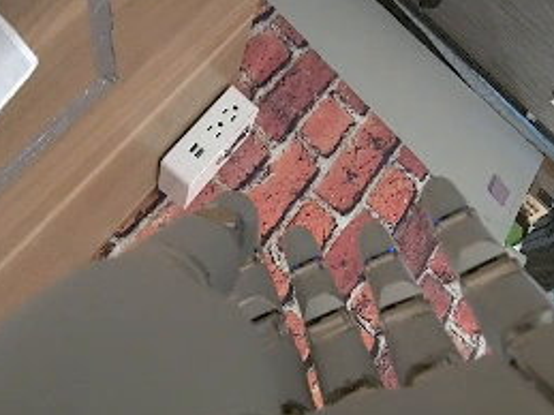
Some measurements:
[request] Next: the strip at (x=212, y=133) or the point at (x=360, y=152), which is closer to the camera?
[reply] The strip at (x=212, y=133).
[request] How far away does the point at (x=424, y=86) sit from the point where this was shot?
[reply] 69.4 inches.
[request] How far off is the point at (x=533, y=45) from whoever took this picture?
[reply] 63.3 inches.
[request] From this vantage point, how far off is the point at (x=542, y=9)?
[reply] 60.3 inches.
